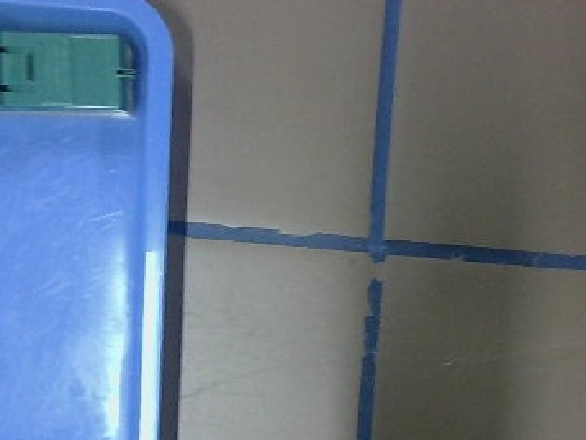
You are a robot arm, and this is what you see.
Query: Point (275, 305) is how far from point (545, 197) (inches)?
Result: 7.4 inches
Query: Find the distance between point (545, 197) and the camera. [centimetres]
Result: 48.3 centimetres
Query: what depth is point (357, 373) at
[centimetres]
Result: 49.0 centimetres
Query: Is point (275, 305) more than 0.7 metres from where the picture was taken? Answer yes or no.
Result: No
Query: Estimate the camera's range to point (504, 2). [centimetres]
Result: 48.3 centimetres
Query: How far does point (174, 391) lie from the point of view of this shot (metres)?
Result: 0.495 metres
